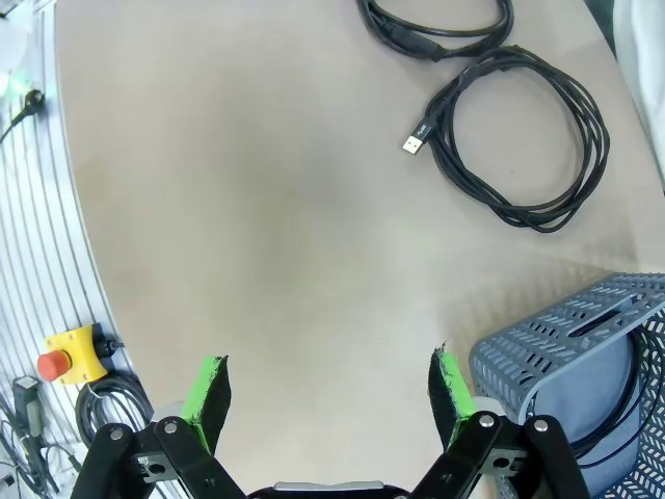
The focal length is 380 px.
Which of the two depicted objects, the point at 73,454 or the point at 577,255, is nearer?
the point at 577,255

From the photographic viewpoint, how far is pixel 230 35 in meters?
0.30

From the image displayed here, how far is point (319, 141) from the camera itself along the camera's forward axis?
30.5 centimetres

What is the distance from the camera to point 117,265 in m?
0.31

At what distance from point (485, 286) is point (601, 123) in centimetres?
19.3

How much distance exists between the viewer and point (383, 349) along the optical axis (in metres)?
0.31

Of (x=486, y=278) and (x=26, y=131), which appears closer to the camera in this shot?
(x=486, y=278)

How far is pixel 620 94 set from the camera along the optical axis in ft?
0.98

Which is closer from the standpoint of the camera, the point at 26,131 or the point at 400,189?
the point at 400,189

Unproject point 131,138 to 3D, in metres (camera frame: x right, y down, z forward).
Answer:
(-0.189, -0.113, 0.305)

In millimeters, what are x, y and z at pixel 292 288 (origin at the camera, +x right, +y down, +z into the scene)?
(-33, 25, 311)

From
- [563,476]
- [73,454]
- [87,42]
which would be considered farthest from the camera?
[73,454]

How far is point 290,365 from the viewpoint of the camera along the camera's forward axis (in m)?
0.32

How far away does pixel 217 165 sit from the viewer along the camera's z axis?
0.31 metres

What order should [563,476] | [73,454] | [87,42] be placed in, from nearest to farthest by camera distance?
[563,476]
[87,42]
[73,454]

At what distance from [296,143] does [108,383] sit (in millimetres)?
416

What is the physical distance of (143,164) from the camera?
1.006 feet

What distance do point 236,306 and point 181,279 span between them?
0.182 ft

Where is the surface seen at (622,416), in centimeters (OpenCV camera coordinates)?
(33.3, 18.1, 31.0)

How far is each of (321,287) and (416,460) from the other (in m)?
0.19

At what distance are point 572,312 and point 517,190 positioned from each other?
0.385 feet

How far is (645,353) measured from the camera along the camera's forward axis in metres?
0.29

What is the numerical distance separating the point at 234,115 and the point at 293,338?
20.0 centimetres
